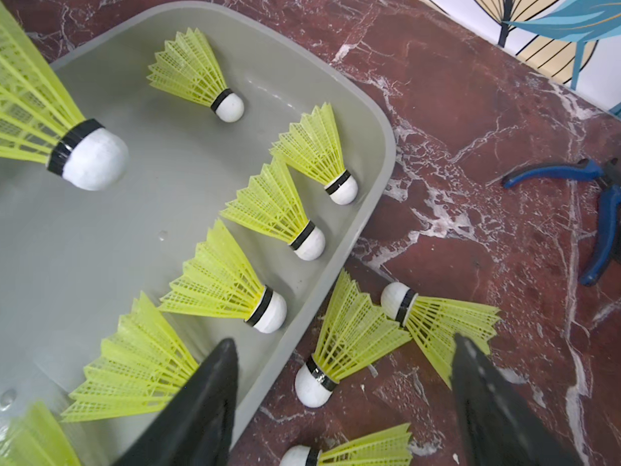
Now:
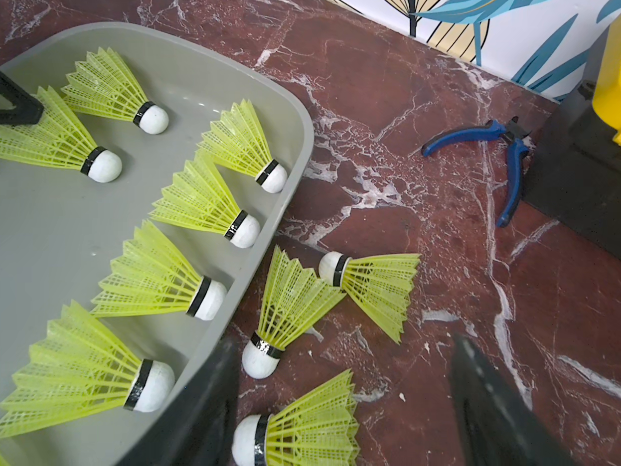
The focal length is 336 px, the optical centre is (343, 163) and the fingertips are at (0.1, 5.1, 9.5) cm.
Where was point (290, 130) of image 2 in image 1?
[366, 140]
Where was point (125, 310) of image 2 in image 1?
[190, 310]
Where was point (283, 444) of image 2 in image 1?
out of view
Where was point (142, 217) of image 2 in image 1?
[214, 216]
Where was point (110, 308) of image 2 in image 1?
[176, 307]
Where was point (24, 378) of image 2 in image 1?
[94, 372]
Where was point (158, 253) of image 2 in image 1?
[227, 258]
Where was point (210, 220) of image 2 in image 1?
[278, 227]
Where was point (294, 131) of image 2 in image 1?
[371, 143]
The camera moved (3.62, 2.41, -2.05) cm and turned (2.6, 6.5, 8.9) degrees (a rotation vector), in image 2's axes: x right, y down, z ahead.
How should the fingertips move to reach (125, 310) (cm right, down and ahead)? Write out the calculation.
Match in image 1: (190, 310)
Lens distortion: small
Corrected for the turn = (190, 310) rotated by (-2.6, -6.5, -8.9) degrees = (166, 365)
Disparity in y = 365 − 310 = 55 px
Pixels from centre = 365 − 163 = 202 px
Depth = (focal length × move down − pixels from centre × move ahead) / disparity = (336 × 2.41 − 202 × (-2.05)) / 55 = (809.76 − (-414.1)) / 55 = 1223.86 / 55 = 22.3 cm
Right of the camera ≈ -14.5 cm
Down from the camera ≈ 9.1 cm
Offset = (right, down, depth) − fingertips = (-14.5, 9.1, 22.3) − (0.1, 5.1, 9.5) = (-14.6, 4.0, 12.8) cm
Between the fingers? no
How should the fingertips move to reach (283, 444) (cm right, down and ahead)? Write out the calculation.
Match in image 1: out of view, so can't triangulate
Estimated depth ≈ 19.9 cm
Right of the camera ≈ -3.6 cm
Down from the camera ≈ 15.6 cm
Offset = (right, down, depth) − fingertips = (-3.6, 15.6, 19.9) − (0.1, 5.1, 9.5) = (-3.7, 10.5, 10.4) cm
Between the fingers? no
